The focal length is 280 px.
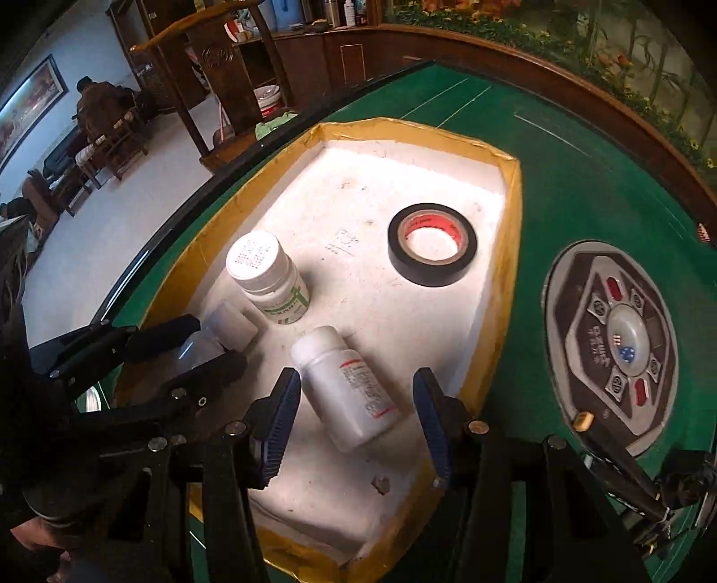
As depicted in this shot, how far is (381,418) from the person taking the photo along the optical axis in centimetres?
11.6

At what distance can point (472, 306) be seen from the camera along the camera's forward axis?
0.541 feet

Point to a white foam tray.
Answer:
[358, 179]

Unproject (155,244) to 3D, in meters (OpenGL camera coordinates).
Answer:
(-0.195, 0.056, -0.211)

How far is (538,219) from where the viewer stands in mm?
195

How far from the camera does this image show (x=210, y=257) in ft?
0.59

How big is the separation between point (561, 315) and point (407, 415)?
0.13m

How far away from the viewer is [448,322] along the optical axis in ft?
0.53

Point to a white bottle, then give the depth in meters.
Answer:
(233, 324), 0.149 meters

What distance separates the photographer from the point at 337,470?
13.2cm

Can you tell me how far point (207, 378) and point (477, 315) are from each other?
0.16m

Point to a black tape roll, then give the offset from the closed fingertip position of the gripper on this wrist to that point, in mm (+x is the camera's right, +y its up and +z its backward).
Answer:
[432, 244], offset (51, 76, -54)

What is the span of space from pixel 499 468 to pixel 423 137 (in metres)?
0.22

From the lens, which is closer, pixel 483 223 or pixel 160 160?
pixel 483 223

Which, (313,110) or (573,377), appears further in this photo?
(313,110)

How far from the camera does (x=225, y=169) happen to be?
0.24m

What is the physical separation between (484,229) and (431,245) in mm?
49

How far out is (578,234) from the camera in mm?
186

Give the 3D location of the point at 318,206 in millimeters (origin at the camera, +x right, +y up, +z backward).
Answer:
(-31, 76, -210)

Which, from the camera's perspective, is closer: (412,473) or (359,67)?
(412,473)

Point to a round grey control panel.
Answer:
(614, 345)
